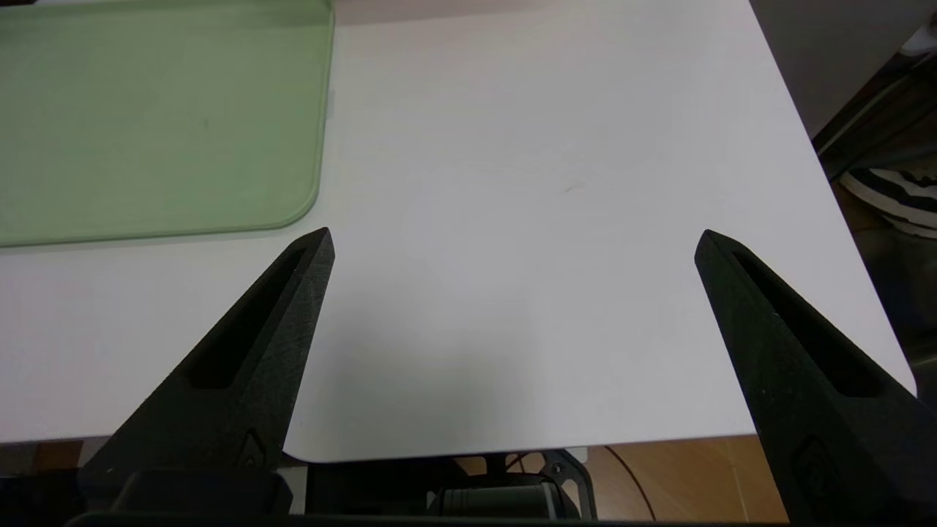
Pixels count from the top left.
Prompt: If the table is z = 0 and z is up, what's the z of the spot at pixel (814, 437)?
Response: It's 9.4 in up.

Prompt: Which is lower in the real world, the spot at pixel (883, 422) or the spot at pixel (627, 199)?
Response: It's the spot at pixel (627, 199).

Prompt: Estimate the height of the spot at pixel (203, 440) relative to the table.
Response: Its height is 9.9 in.

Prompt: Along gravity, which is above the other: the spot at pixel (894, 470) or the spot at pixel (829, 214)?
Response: It's the spot at pixel (894, 470).

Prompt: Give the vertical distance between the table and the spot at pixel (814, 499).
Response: It's 9.3 in up.

